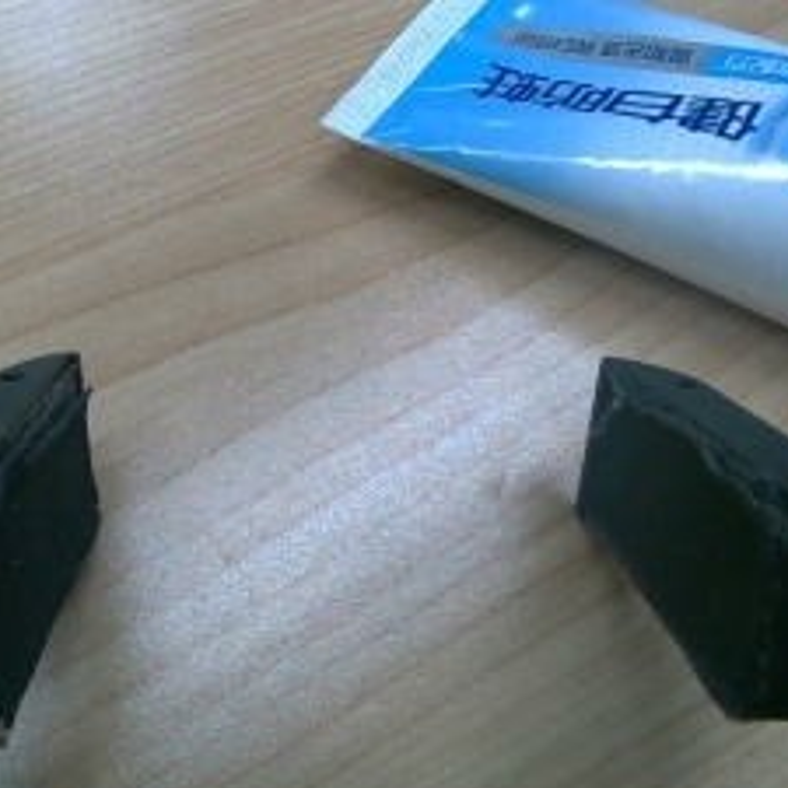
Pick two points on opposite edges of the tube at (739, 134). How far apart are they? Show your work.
True size ≈ 3.9 cm
Endpoints: (678, 275), (778, 47)
Apparent size = √((778 − 678)² + (275 − 47)²) = 249 px
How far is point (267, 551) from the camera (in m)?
0.10
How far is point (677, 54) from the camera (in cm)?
12.1
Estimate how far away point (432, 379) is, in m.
0.12
